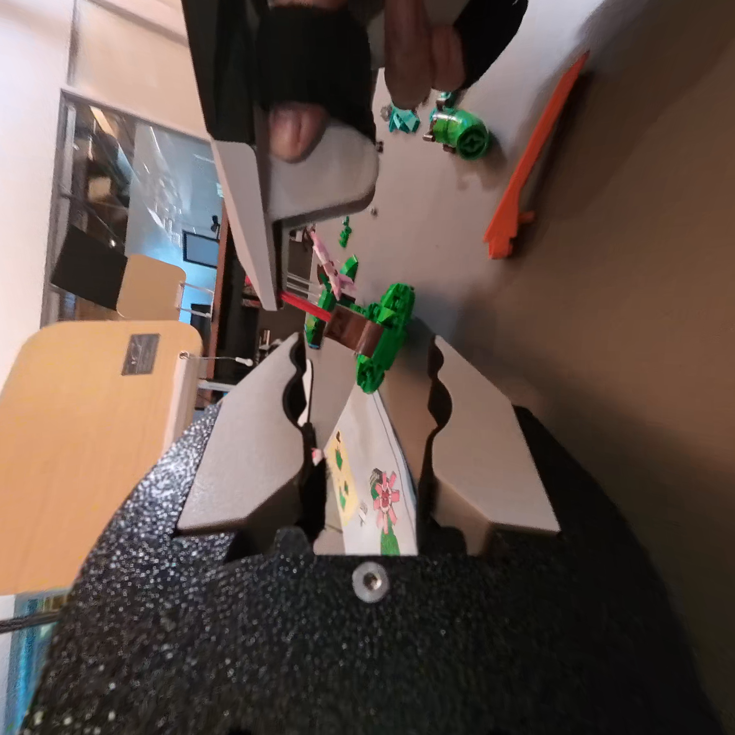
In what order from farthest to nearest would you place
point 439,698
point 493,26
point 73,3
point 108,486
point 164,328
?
point 73,3, point 164,328, point 108,486, point 493,26, point 439,698

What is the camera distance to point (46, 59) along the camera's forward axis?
2827 millimetres

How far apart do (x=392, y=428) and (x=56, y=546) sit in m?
0.411

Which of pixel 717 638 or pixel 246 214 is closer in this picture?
pixel 717 638

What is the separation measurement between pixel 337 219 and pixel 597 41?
310 mm

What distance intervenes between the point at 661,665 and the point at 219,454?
0.087m

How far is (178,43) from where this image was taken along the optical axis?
328.8 centimetres

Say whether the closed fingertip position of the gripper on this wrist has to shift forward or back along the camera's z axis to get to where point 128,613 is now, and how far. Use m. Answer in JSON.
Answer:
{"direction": "back", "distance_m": 0.103}

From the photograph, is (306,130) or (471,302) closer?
(306,130)

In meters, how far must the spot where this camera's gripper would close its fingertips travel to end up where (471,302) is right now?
0.057

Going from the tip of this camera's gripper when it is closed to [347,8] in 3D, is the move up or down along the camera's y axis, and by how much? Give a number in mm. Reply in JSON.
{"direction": "up", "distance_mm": 98}

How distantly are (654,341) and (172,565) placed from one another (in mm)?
130

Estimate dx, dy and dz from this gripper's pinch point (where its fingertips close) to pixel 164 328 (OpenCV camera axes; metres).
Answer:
(-0.316, -0.045, 0.326)

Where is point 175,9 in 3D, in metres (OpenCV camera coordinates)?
(-1.987, -3.703, 3.192)

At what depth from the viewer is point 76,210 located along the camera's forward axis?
3.074m

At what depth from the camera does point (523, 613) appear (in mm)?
46

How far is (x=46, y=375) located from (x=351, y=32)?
55.5 cm

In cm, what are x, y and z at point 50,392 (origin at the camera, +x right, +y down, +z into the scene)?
(-42.5, 3.3, 41.3)

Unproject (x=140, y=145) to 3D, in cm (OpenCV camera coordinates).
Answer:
(-239.1, -234.3, 325.1)

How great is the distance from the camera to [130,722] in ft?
0.121

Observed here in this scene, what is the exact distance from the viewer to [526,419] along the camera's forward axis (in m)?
0.087

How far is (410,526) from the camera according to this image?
0.593 ft

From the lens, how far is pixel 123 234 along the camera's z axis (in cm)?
326.1

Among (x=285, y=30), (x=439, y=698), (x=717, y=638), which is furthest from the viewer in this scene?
(x=285, y=30)

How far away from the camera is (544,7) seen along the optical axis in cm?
13.6

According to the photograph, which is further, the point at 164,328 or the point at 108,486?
the point at 164,328

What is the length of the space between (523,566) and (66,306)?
445.3cm
